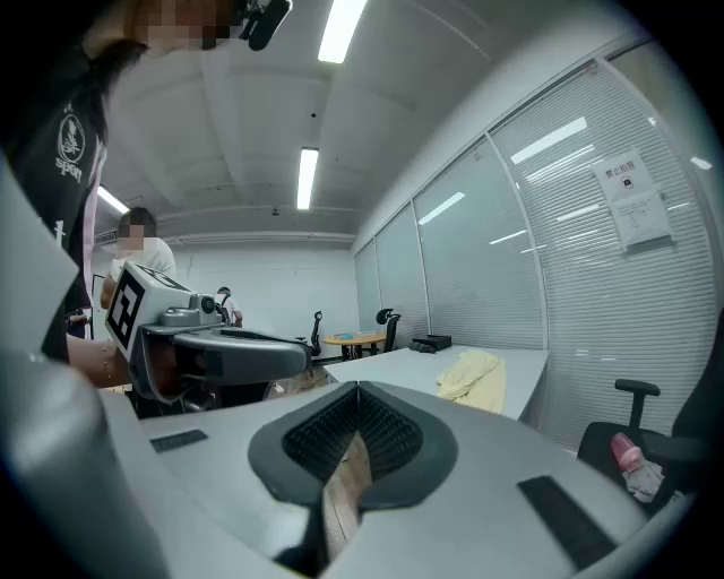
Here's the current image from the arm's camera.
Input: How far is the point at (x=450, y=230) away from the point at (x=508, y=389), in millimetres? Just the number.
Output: 1358
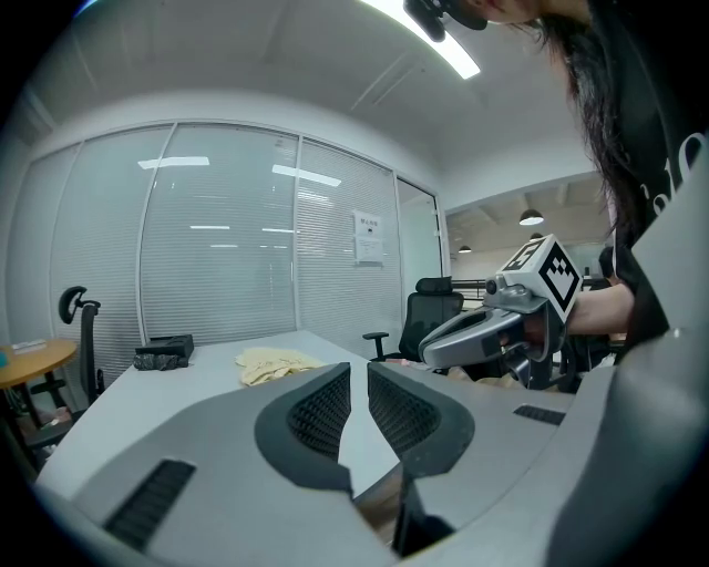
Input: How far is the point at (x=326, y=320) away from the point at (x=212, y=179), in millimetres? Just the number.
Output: 1339
